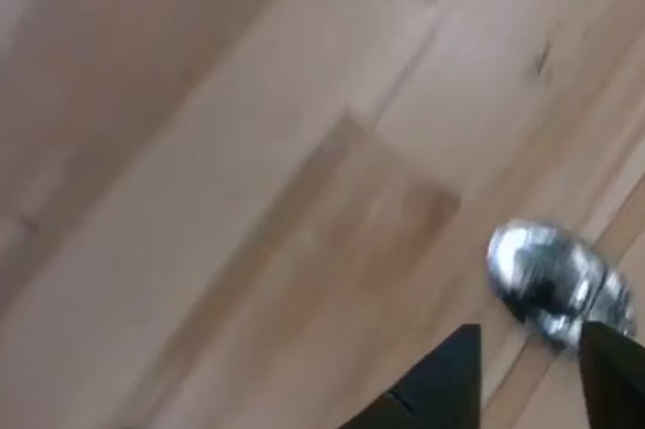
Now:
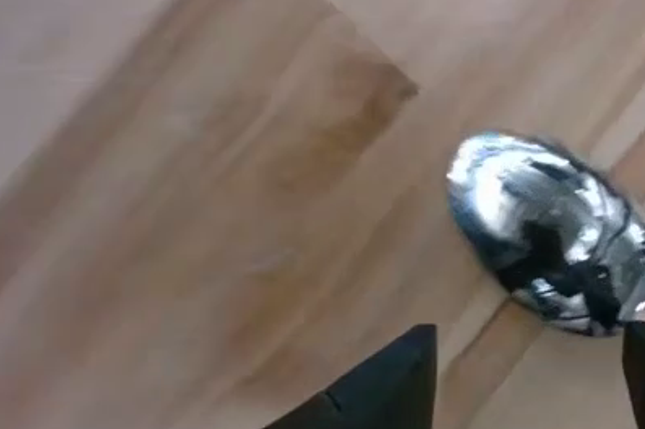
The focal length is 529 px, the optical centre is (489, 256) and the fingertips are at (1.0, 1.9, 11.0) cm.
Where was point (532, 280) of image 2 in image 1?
[545, 323]
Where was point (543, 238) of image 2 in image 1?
[551, 293]
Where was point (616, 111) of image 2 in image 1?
[596, 201]
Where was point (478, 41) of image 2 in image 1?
[499, 165]
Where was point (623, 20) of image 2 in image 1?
[596, 141]
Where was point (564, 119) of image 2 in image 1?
[562, 210]
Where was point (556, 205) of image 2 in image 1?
[562, 271]
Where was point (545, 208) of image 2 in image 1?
[555, 274]
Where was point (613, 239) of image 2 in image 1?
[598, 292]
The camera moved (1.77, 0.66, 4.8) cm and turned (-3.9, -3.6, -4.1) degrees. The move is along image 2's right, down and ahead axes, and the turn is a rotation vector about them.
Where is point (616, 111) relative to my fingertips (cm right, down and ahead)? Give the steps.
Match in image 1: (596, 201)
Lens distortion: small
Without the rotation = (596, 201) rotated by (3.9, 3.6, 4.1) degrees = (637, 172)
Shift in y = 172 - 111 = 61 px
Pixels from centre = 172 - 256 = -84 px
Depth = (focal length · move down - pixels from centre · move ahead) / shift = (529 · 0.66 - (-84) · 4.8) / 61 = (349.14 - (-403.2)) / 61 = 752.34 / 61 = 12.3 cm
Right of the camera = (x - centre x) · depth / focal length = (616 - 489) · 12.3 / 529 = 3.0 cm
Down from the camera = (y - centre y) · depth / focal length = (111 - 256) · 12.3 / 529 = -3.4 cm
From the fingertips = (right, down, depth) - fingertips = (3.0, -3.4, 12.3) - (1.0, 1.9, 11.0) = (2.0, -5.3, 1.3) cm
Would the fingertips close on that exact spot? no
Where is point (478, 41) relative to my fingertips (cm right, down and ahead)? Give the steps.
Match in image 1: (499, 165)
Lens distortion: small
Without the rotation = (499, 165) rotated by (3.9, 3.6, 4.1) degrees = (541, 129)
Shift in y = 129 - 41 = 88 px
Pixels from centre = 129 - 256 = -127 px
Depth = (focal length · move down - pixels from centre · move ahead) / shift = (529 · 0.66 - (-127) · 4.8) / 88 = (349.14 - (-609.6)) / 88 = 958.74 / 88 = 10.9 cm
Right of the camera = (x - centre x) · depth / focal length = (478 - 489) · 10.9 / 529 = -0.2 cm
Down from the camera = (y - centre y) · depth / focal length = (41 - 256) · 10.9 / 529 = -4.4 cm
From the fingertips = (right, down, depth) - fingertips = (-0.2, -4.4, 10.9) - (1.0, 1.9, 11.0) = (-1.2, -6.3, -0.1) cm
Would the fingertips close on that exact spot? no
